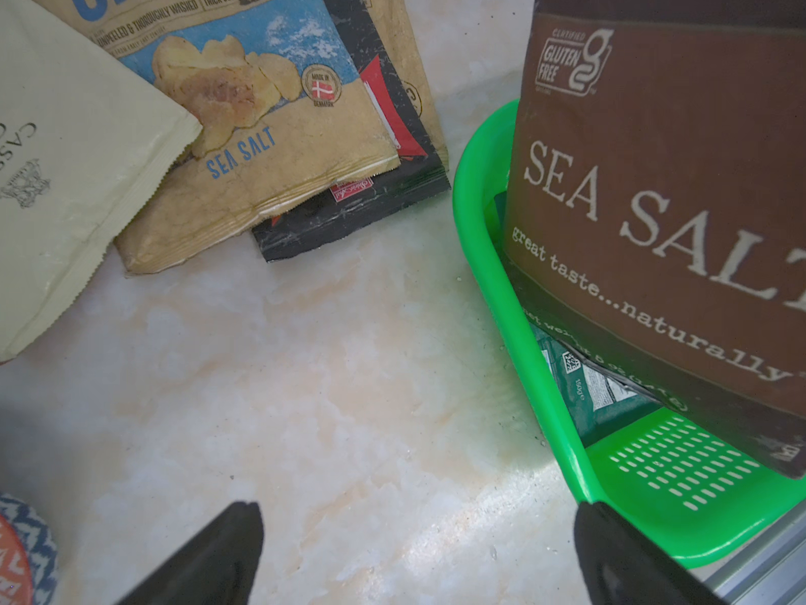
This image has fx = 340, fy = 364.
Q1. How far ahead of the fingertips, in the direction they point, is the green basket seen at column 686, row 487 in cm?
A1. 8.4 cm

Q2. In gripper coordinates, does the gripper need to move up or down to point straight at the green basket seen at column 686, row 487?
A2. down

